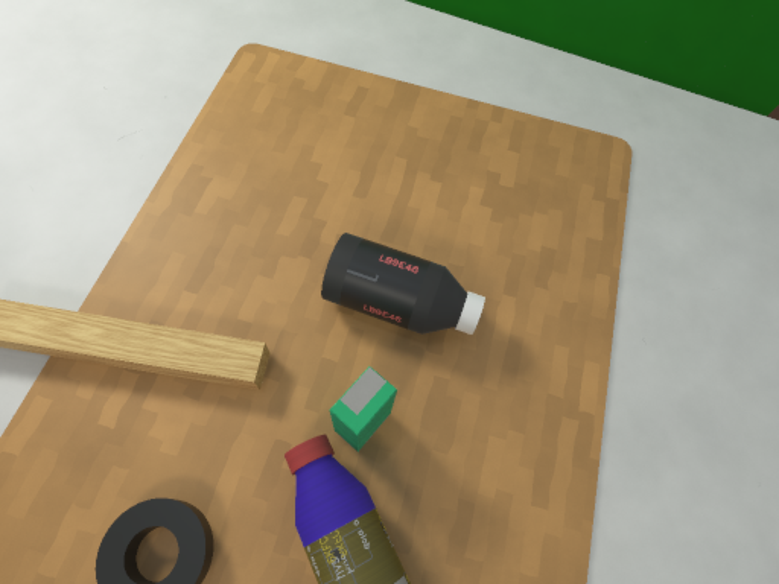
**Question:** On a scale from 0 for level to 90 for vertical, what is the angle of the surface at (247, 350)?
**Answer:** 0°

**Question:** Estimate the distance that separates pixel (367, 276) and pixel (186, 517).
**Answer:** 7.6 inches

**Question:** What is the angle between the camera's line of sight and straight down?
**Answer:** 25°

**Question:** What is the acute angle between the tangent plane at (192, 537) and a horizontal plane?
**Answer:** 0°

